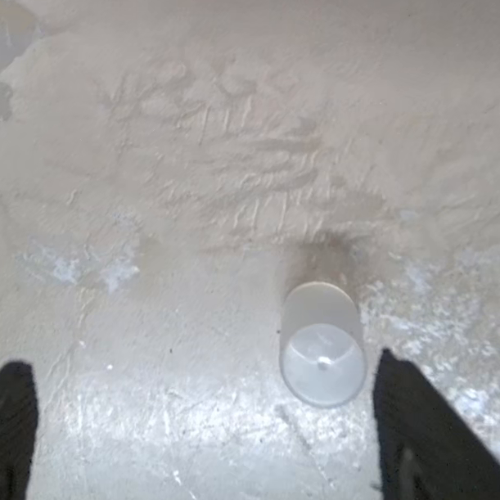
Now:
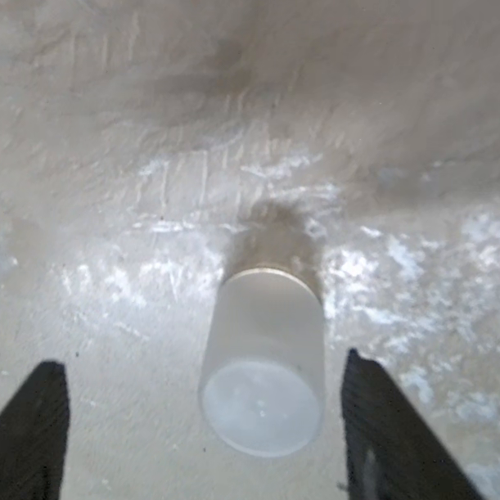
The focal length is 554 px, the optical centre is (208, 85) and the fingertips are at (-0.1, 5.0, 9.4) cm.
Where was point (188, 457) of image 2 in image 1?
[249, 447]
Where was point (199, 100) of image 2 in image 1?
[285, 156]
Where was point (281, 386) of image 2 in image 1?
[331, 379]
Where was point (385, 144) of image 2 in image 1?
[405, 194]
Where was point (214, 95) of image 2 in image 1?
[296, 154]
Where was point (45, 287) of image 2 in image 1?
[155, 292]
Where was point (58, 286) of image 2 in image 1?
[166, 291]
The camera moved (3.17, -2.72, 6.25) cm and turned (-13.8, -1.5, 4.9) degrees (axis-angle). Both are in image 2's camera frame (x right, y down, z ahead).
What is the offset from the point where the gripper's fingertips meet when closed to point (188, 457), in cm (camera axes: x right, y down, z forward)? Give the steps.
Same point in image 1: (249, 447)
Lens distortion: small
Corrected for the turn = (249, 447) rotated by (13.8, 1.5, -4.9) degrees = (280, 276)
Disparity in y = 276 - 457 = -181 px
Pixels from centre = 276 - 85 = 191 px
Depth = (focal length · move down - pixels from centre · move ahead) / disparity = (554 · (-2.72) - 191 · 6.25) / (-181) = (-1506.88 - 1193.75) / (-181) = -2700.63 / (-181) = 14.9 cm
Right of the camera ≈ -0.5 cm
Down from the camera ≈ 9.4 cm
Offset = (right, down, depth) - fingertips = (-0.5, 9.4, 14.9) - (-0.1, 5.0, 9.4) = (-0.4, 4.4, 5.5) cm
If I closed now, would that point be between the fingertips? no
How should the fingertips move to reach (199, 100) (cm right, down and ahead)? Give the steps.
Same point in image 1: (285, 156)
Lens distortion: small
Corrected for the turn = (285, 156) rotated by (13.8, 1.5, -4.9) degrees = (300, 15)
Disparity in x = 300 - 199 = 101 px
Pixels from centre = 300 - 208 = 92 px
Depth = (focal length · move right - pixels from centre · move ahead) / disparity = (554 · 3.17 - 92 · 6.25) / 101 = (1756.18 - 575) / 101 = 1181.18 / 101 = 11.7 cm
Right of the camera = (x - centre x) · depth / focal length = (199 - 208) · 11.7 / 554 = -0.2 cm
Down from the camera = (y - centre y) · depth / focal length = (100 - 85) · 11.7 / 554 = 0.3 cm
Offset = (right, down, depth) - fingertips = (-0.2, 0.3, 11.7) - (-0.1, 5.0, 9.4) = (-0.1, -4.7, 2.3) cm
If I closed now, would that point be between the fingertips? no
